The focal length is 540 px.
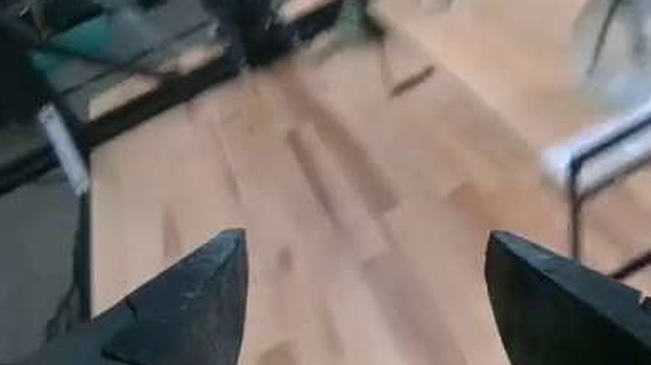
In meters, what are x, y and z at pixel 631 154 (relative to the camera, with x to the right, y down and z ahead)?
(0.215, -0.020, 0.377)

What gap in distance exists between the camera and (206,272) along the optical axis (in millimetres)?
84

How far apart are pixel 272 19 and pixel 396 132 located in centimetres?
37.8

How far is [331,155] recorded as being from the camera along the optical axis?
0.735 m

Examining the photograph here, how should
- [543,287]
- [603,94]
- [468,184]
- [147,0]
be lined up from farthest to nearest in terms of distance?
[147,0] → [468,184] → [603,94] → [543,287]

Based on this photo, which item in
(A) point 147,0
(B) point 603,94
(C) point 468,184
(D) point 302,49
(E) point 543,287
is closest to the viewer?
(E) point 543,287

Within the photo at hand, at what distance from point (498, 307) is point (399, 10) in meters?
0.595

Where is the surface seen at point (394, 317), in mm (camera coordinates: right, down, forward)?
(68, 133, 540)

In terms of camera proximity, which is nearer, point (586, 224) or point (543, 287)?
point (543, 287)

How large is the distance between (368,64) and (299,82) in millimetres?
116

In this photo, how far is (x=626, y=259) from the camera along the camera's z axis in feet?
1.635

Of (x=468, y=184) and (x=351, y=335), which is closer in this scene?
(x=351, y=335)

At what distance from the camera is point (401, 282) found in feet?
1.847

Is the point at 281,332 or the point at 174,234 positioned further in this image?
the point at 174,234

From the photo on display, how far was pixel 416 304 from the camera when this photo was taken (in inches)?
21.32

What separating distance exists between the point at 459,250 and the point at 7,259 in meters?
2.214

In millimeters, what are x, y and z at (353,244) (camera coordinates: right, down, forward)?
(32, 70, 619)

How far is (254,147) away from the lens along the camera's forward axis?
2.650ft

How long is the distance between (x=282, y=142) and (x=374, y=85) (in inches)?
6.42

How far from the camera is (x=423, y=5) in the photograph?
24.89 inches

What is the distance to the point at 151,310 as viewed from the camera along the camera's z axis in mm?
72

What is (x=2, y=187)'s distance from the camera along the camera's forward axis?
3.104 feet

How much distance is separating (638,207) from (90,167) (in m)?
0.810
